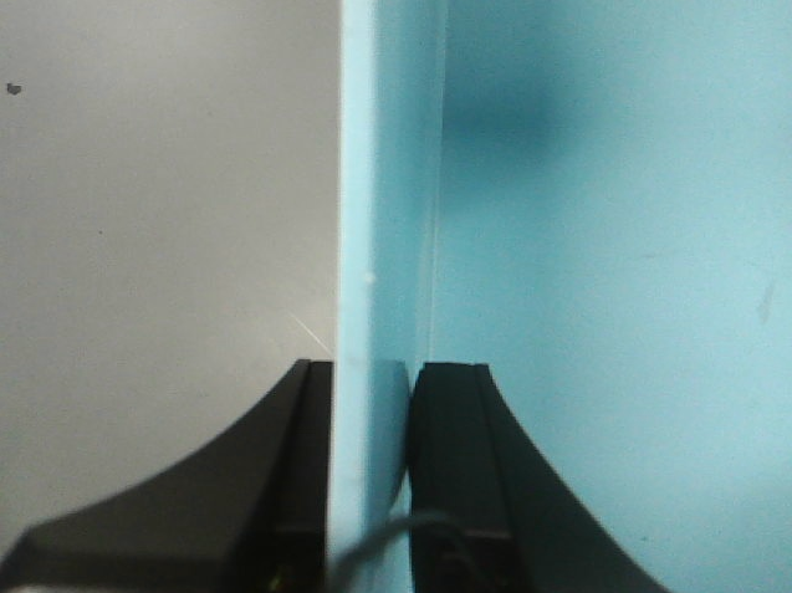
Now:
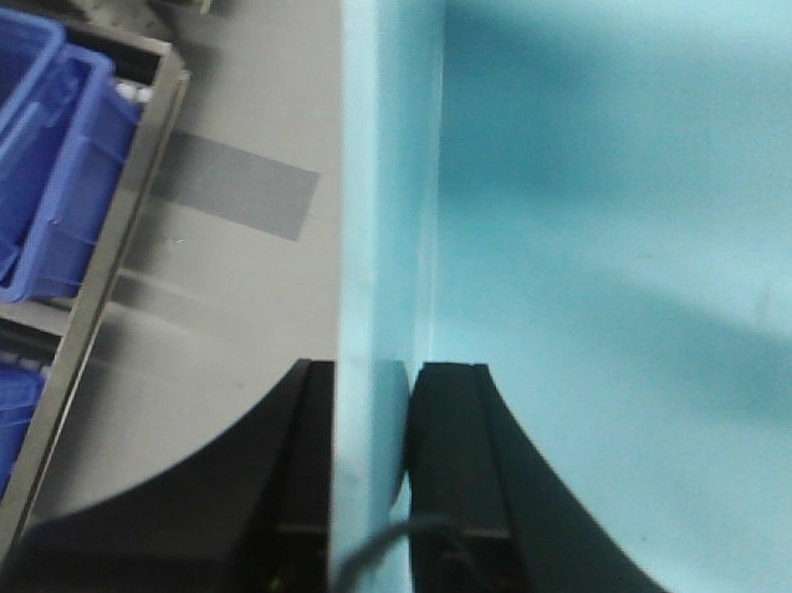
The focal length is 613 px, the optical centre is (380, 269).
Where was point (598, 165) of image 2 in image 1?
[603, 166]
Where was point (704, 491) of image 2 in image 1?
[706, 489]
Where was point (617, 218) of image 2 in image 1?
[621, 218]
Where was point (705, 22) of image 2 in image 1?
[709, 25]
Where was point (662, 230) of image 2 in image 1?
[665, 230]
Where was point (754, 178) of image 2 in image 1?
[757, 179]
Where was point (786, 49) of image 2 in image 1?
[789, 51]
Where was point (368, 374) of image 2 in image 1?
moved
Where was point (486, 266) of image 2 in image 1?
[491, 265]
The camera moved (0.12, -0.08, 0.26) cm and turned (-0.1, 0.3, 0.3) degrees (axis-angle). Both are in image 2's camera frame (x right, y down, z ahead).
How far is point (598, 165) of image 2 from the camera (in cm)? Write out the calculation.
Match in image 1: (603, 166)
Lens distortion: small
Without the rotation = (603, 166) rotated by (0.1, -0.3, -0.3) degrees = (599, 164)
Parallax in x = 599 - 598 = 1 px, too small to triangulate
Depth by eye ≈ 19.7 cm
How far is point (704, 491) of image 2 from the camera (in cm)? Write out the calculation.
Match in image 1: (706, 489)
Lens distortion: small
Without the rotation = (706, 489) rotated by (0.1, -0.3, -0.3) degrees = (703, 485)
Parallax in y = 485 - 491 = -6 px, too small to triangulate
Depth by eye ≈ 19.8 cm
